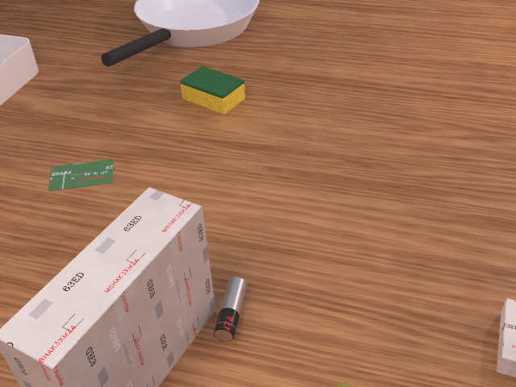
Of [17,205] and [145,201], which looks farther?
[17,205]

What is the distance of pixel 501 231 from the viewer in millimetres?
718

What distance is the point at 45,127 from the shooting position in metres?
0.92

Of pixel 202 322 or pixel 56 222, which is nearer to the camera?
pixel 202 322

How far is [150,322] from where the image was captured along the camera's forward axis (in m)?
0.53

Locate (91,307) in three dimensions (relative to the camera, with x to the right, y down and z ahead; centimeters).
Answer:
(-12.8, 8.8, 46.1)

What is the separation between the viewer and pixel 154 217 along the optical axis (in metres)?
0.54

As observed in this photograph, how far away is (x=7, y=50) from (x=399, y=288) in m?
0.81

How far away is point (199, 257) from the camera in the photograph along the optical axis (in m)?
0.57

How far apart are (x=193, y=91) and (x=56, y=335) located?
568 mm

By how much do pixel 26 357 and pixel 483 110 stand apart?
29.25 inches

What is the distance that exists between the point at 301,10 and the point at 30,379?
0.95 meters

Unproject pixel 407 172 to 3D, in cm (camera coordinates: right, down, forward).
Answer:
(20.2, -2.8, 80.9)

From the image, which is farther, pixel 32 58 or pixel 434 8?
pixel 434 8

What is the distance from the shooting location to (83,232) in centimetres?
74.4

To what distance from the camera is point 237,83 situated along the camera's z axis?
3.067ft

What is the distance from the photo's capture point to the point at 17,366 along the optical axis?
1.508 feet

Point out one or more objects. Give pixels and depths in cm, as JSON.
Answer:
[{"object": "sponge", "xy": [213, 89], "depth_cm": 92.3}, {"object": "card", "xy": [81, 175], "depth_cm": 83.0}]
